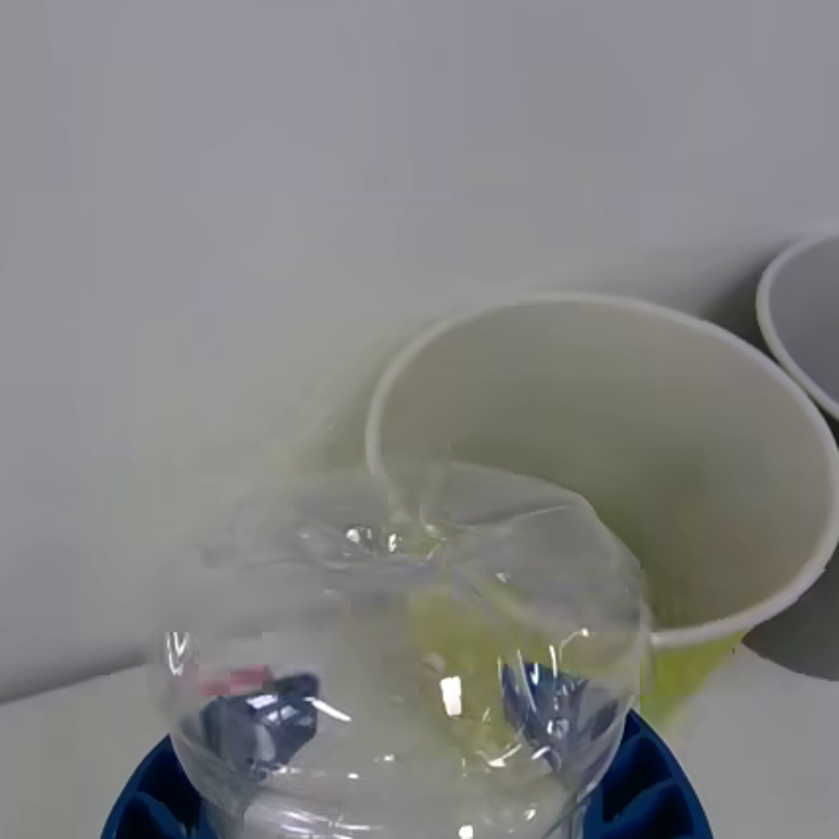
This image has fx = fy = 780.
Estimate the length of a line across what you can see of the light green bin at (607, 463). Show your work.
Physical span ≈ 20.7 cm
Edges: (435, 326), (820, 572)
Apparent span = √((820 - 435)² + (572 - 326)²) = 457 px
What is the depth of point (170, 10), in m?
0.267
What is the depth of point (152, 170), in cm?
30.2
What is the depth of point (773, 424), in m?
0.372
